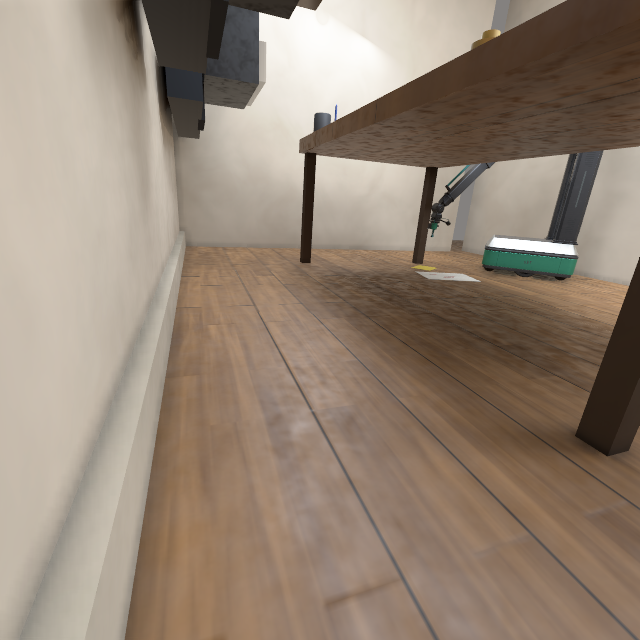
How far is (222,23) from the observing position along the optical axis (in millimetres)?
791

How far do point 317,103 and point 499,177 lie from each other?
1859mm

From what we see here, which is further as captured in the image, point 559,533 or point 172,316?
point 172,316

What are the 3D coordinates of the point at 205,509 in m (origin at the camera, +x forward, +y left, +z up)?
(0.467, 0.156, -0.258)

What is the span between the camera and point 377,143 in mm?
1703

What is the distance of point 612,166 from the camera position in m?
2.405

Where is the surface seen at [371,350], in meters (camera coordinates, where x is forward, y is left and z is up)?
(1.017, -0.153, -0.090)

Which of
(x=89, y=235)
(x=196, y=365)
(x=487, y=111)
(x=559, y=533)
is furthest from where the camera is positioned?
(x=487, y=111)

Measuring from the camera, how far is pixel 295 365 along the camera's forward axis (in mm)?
893

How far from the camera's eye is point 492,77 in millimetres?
787

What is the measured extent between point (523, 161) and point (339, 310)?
276.7 cm

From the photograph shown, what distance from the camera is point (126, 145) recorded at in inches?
27.22

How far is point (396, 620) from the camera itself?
1.167ft

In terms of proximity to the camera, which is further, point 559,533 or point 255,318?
point 255,318

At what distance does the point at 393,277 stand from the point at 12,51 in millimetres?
1969

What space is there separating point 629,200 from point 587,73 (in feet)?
7.282

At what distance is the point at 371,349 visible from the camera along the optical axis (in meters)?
1.024

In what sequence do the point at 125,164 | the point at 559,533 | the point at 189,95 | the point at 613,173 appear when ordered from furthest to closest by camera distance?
the point at 613,173, the point at 189,95, the point at 125,164, the point at 559,533

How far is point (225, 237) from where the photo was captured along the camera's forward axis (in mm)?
2883

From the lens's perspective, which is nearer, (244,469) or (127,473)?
(127,473)

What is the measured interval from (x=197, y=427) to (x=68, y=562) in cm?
35.7

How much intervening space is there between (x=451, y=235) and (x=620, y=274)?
1.523 metres

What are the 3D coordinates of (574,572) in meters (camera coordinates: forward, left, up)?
(0.416, -0.308, -0.306)
